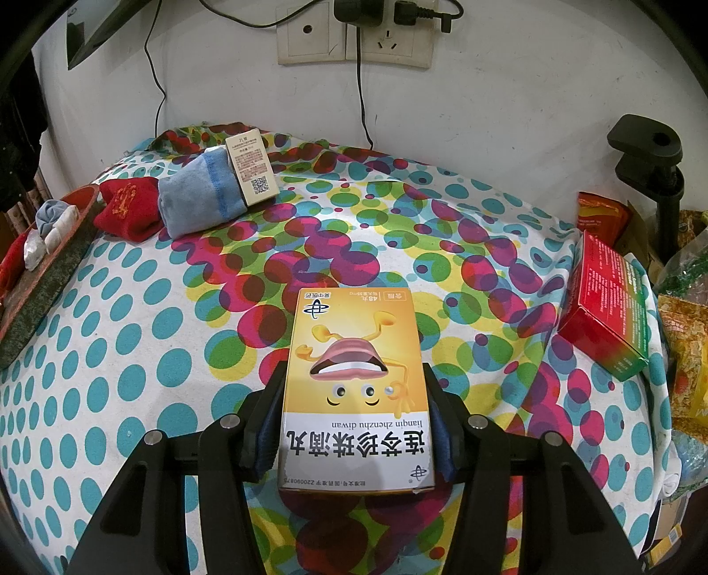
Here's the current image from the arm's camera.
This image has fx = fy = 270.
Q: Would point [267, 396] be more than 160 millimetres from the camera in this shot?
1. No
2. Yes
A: 1
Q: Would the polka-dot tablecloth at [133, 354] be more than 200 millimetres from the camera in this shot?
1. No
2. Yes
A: 1
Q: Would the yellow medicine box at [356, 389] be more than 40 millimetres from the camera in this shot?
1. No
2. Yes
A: 2
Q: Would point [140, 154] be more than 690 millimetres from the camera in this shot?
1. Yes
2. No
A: 2
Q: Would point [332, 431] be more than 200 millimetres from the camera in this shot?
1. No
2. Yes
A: 1
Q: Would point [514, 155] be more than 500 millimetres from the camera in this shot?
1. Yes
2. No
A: 2
